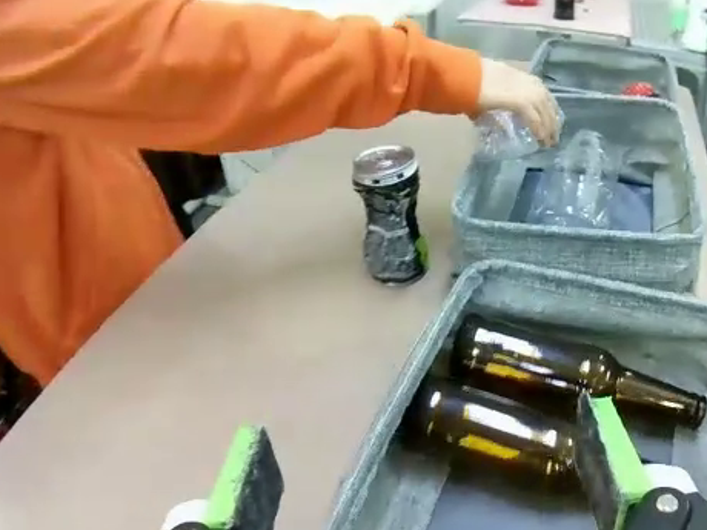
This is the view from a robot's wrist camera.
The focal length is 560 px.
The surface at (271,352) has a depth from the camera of 48.2 cm.
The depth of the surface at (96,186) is 57.7 cm.
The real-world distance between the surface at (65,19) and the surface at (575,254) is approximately 43.8 cm.
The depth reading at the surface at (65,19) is 35.4 cm.
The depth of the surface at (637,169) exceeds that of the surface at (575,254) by 19.8 cm.
